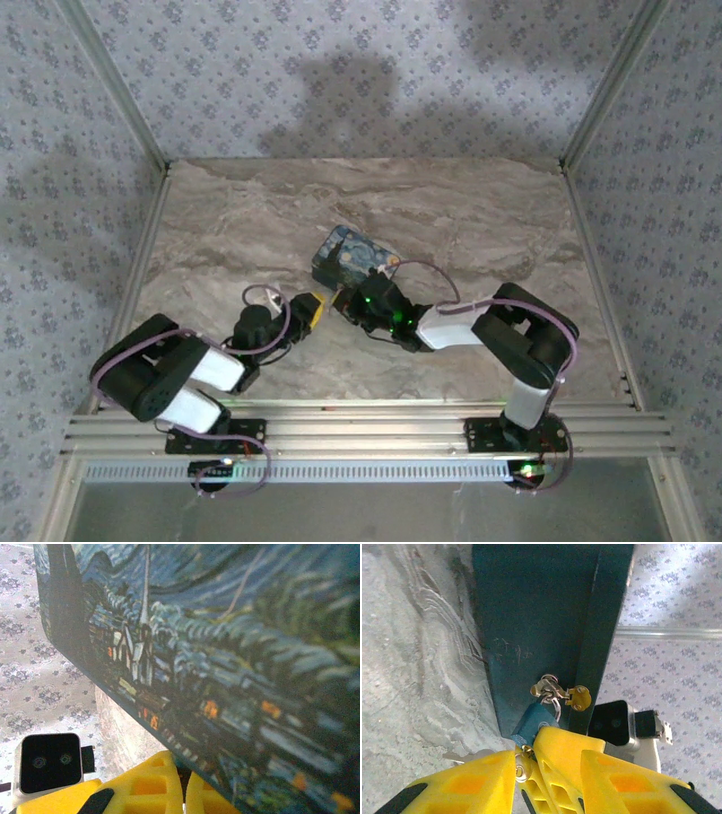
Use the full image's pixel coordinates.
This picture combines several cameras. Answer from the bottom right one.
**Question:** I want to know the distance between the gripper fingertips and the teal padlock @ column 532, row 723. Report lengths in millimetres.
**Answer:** 29 mm

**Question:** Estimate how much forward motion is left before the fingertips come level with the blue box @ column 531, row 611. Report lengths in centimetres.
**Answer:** 5.1 cm

